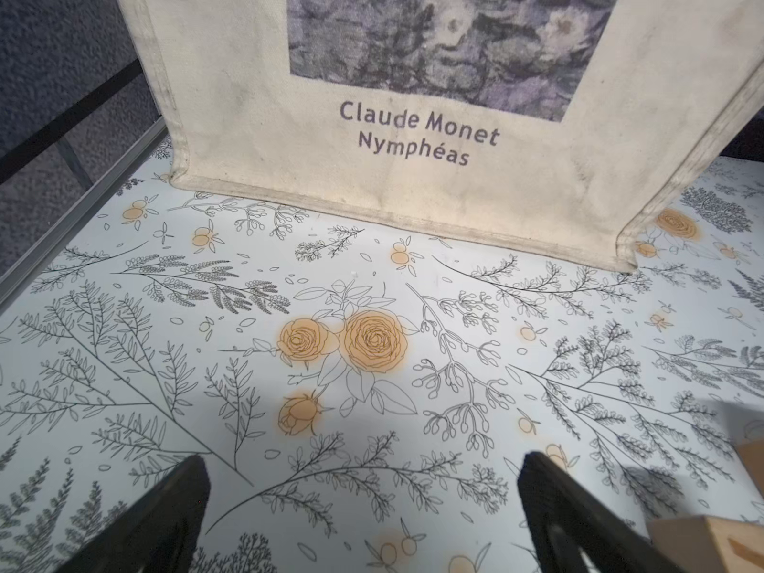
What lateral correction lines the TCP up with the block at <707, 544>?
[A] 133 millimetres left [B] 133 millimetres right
[B]
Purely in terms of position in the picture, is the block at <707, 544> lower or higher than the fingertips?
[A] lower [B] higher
[A]
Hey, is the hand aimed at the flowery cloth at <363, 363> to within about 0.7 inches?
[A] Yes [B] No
[B]
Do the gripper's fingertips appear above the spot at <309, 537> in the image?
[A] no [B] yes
[B]
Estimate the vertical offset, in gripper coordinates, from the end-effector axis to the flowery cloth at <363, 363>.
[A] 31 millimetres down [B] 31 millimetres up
[A]
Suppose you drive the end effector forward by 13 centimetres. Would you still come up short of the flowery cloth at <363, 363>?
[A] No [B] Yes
[A]
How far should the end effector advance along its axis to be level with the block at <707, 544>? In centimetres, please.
0.5 centimetres
